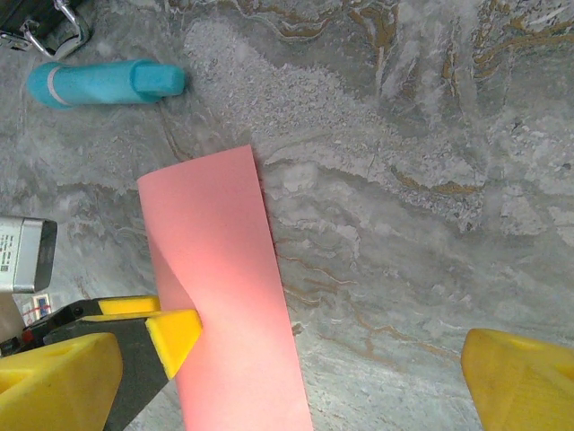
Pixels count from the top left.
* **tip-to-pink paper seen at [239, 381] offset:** left by 0.033 meters / down by 0.125 meters / forward by 0.093 meters
